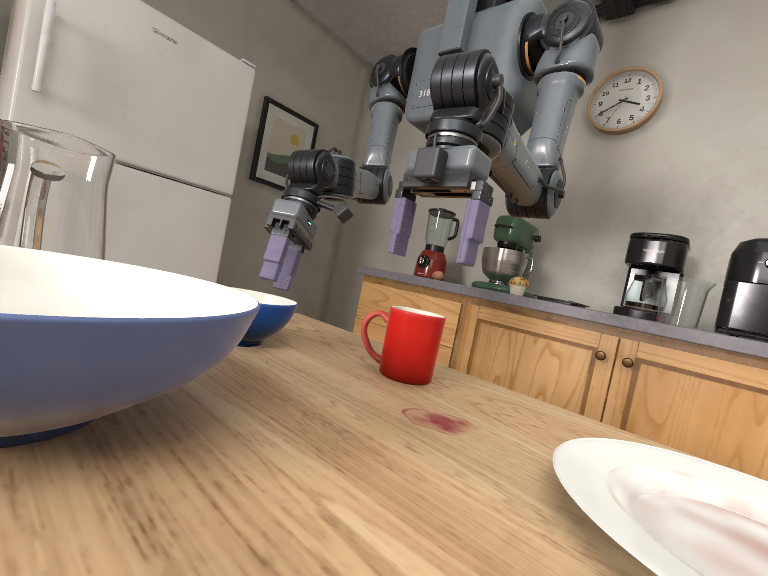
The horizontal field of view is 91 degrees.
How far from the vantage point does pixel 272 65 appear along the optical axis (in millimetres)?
2339

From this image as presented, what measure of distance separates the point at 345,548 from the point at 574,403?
4.161 ft

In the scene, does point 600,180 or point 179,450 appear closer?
point 179,450

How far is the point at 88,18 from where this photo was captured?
3.792 ft

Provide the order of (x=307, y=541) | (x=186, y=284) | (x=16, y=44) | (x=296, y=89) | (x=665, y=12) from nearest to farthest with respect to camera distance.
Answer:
(x=307, y=541), (x=186, y=284), (x=16, y=44), (x=665, y=12), (x=296, y=89)

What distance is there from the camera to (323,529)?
0.20 metres

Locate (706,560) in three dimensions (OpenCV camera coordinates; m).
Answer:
(0.195, 0.165, 0.229)

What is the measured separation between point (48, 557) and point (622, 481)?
0.36 metres

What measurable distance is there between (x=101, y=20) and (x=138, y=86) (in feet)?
0.62

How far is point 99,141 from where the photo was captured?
4.023 feet

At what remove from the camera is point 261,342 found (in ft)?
1.83

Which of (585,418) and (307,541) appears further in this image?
(585,418)

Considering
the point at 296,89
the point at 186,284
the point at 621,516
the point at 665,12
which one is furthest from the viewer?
the point at 296,89

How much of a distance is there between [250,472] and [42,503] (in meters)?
0.10

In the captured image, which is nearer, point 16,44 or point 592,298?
point 16,44

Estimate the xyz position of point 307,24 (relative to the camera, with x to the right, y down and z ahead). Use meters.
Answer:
(-0.498, -1.716, 2.467)

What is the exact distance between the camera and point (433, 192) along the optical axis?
1.585ft

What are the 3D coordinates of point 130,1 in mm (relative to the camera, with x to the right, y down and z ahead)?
(-819, -925, 1224)

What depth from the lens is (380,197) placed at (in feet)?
3.24

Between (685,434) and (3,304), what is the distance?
144.0cm

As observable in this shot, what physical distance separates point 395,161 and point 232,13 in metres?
1.25

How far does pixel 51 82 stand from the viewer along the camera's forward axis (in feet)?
3.67

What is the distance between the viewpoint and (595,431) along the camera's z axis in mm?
465
